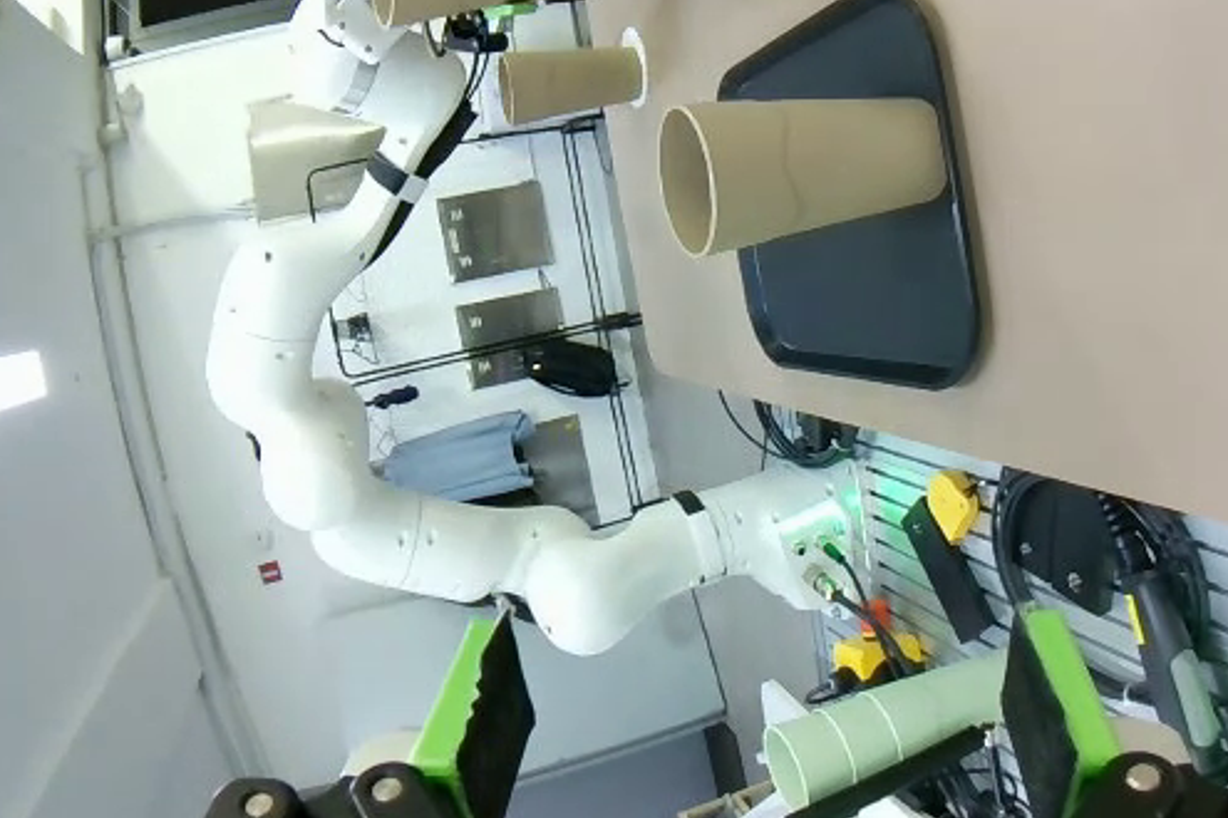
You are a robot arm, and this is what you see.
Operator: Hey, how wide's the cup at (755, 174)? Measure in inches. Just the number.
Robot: 2.9
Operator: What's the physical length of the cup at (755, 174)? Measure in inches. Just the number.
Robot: 6.5
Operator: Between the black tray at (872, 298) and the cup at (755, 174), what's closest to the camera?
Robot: cup
